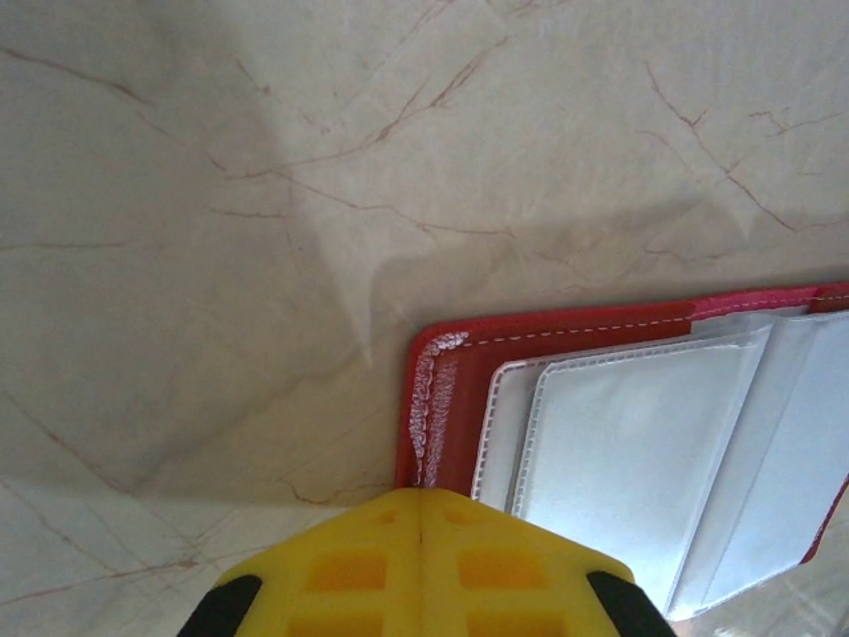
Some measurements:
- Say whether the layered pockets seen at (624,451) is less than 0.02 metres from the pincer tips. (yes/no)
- No
